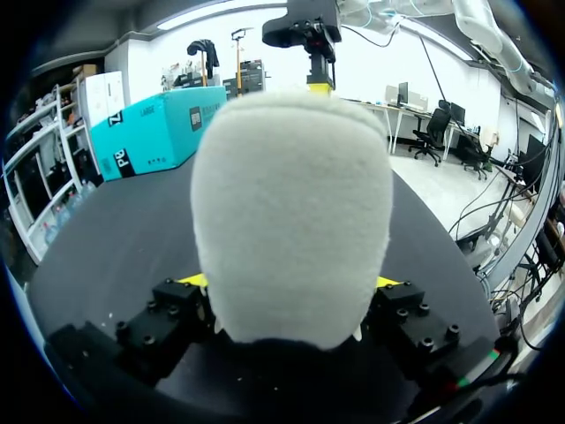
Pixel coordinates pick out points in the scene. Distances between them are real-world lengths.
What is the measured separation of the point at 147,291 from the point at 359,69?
3.441 meters

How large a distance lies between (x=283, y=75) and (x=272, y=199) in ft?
10.077

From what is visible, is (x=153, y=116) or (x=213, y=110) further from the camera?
(x=213, y=110)

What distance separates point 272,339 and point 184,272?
0.108 metres

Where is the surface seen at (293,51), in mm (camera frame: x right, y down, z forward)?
(104, -2387, 2104)

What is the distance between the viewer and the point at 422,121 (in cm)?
241.0

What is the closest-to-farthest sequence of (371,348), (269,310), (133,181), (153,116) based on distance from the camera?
(269,310)
(371,348)
(153,116)
(133,181)

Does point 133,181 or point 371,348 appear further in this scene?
point 133,181

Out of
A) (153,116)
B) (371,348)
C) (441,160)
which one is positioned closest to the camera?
(371,348)

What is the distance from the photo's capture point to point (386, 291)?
69 mm

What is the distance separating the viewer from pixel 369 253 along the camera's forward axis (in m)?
0.054

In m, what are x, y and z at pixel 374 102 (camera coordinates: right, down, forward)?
(1.358, -1.615, 2.307)

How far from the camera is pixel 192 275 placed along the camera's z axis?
133 mm

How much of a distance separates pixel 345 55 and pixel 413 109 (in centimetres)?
149.3

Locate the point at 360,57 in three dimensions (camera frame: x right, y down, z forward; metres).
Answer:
(1.212, -2.455, 2.126)

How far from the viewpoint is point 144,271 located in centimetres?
13.0

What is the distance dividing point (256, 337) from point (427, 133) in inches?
128.68

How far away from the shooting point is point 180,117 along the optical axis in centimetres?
30.6

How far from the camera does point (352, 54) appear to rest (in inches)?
82.71

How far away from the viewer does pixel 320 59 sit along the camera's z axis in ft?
0.568

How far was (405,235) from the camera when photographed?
0.164m

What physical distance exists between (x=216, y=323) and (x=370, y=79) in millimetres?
3491

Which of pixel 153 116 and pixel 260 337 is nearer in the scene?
pixel 260 337
